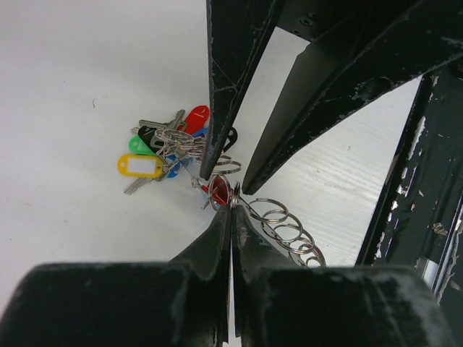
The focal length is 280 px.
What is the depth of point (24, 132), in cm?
29.2
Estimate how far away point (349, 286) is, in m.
0.032
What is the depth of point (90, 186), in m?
0.285
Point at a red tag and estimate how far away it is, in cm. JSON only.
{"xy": [200, 113], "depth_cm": 28.2}
